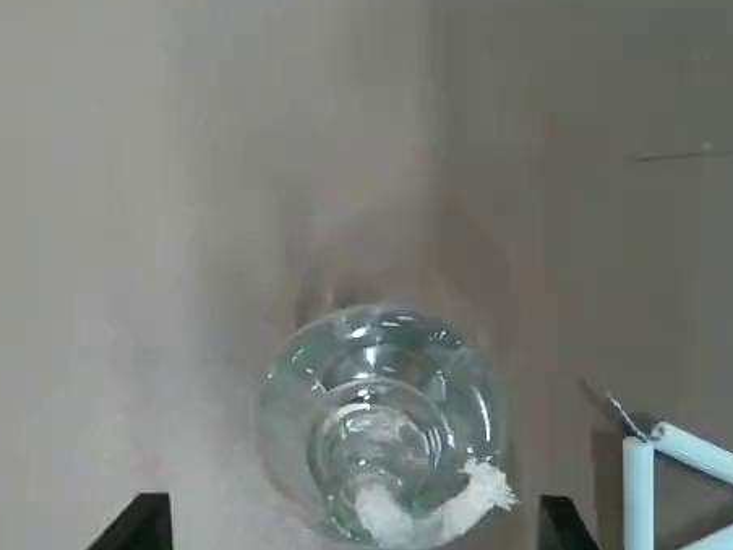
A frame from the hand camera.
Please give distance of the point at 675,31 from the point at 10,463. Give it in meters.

My estimate is 0.295 m.

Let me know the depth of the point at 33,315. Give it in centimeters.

The point at 33,315 sits about 24.1 cm away.

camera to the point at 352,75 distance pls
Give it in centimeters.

22.4 cm or so.

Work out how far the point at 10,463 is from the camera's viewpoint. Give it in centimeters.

25.0 cm.

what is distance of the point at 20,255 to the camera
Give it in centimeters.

I'd say 23.9 cm.

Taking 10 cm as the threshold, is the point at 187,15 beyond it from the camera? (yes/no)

yes

